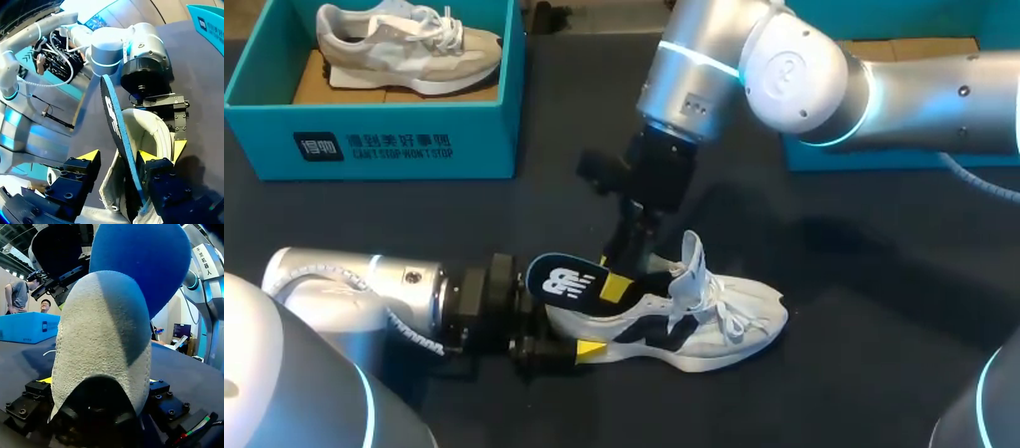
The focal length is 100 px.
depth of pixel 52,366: 0.18m
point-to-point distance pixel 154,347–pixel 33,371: 0.49m
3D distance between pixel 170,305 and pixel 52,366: 2.86m
